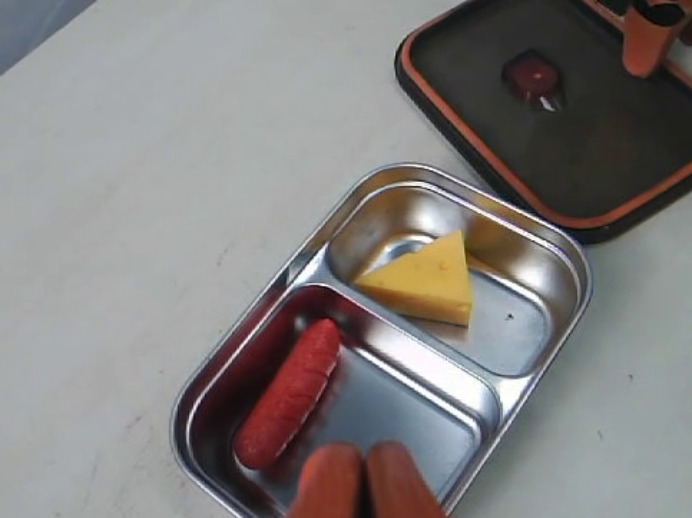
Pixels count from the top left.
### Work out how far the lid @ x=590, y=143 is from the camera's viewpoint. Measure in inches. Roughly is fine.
Approx. 19in

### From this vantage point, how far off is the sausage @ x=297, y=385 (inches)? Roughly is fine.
Approx. 16in

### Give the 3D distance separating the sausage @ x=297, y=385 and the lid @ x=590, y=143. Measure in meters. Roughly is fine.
Approx. 0.26m

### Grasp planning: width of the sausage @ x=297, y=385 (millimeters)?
Approx. 28mm

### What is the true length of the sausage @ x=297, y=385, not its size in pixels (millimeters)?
Approx. 94mm

